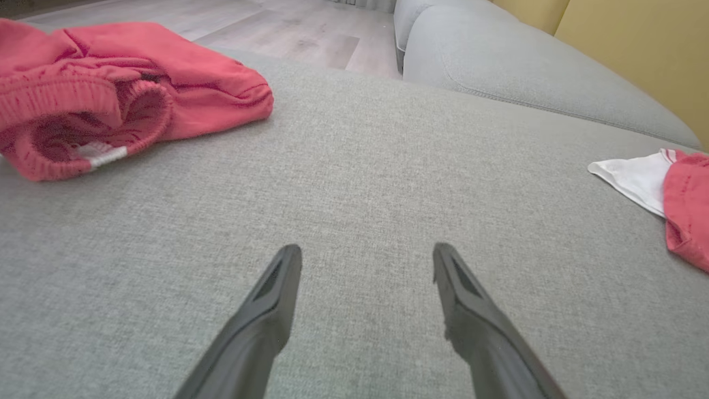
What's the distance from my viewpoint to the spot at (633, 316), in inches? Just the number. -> 6.4
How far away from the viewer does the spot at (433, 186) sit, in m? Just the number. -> 0.222
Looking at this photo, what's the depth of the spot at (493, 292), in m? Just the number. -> 0.163
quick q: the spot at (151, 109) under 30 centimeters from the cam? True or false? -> true
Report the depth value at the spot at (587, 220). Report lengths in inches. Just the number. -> 8.5
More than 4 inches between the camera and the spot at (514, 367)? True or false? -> false
